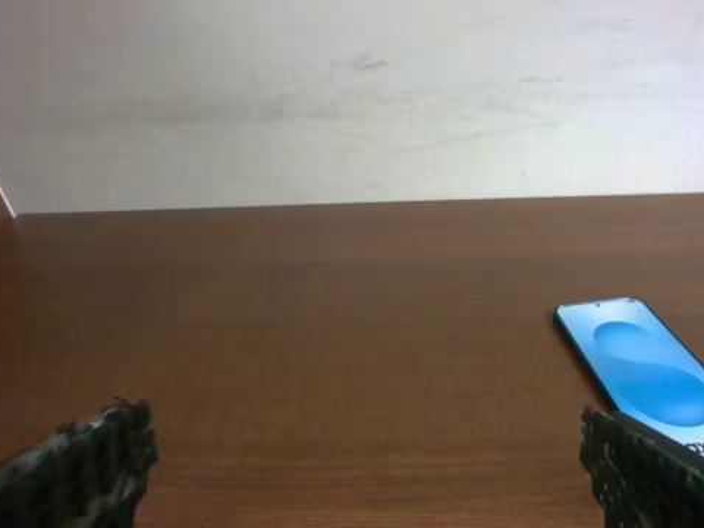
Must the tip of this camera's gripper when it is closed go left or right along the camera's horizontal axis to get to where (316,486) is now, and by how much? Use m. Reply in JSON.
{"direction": "left", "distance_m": 0.025}

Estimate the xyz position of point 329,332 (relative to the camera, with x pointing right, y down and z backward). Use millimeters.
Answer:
(-18, 57, -402)

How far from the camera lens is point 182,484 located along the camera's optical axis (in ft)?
0.943

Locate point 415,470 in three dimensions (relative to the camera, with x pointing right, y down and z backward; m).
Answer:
(0.038, 0.122, -0.280)

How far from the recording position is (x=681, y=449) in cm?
7.5

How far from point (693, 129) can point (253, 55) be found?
1.726 feet

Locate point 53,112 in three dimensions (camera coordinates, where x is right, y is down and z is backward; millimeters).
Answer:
(-377, -193, -621)

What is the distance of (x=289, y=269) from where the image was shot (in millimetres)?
499

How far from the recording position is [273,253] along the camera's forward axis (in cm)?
53.5

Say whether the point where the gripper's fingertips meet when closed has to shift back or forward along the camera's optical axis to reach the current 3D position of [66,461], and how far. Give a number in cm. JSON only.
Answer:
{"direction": "back", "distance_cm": 1.9}

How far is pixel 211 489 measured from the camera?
28.3 cm

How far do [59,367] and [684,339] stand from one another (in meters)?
0.495

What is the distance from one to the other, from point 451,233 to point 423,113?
15.2cm

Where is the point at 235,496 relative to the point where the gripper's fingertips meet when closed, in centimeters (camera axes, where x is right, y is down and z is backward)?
(-7.2, 10.0, -18.3)

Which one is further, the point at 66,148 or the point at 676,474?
the point at 66,148

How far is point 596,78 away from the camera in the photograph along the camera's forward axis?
1.724ft

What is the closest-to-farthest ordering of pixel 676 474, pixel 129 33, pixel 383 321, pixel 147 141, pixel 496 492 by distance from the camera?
pixel 676 474 → pixel 496 492 → pixel 383 321 → pixel 129 33 → pixel 147 141

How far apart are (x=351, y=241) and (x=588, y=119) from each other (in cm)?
31.7

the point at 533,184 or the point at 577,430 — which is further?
the point at 533,184

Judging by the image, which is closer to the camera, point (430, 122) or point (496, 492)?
point (496, 492)

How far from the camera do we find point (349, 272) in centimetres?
48.5

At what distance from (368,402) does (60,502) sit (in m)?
0.267

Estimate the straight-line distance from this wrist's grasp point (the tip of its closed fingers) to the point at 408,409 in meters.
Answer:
0.236

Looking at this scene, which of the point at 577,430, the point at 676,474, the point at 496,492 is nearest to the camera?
the point at 676,474

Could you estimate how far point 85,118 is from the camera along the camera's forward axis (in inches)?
24.45

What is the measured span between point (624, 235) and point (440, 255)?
0.665ft

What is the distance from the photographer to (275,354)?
1.259 ft
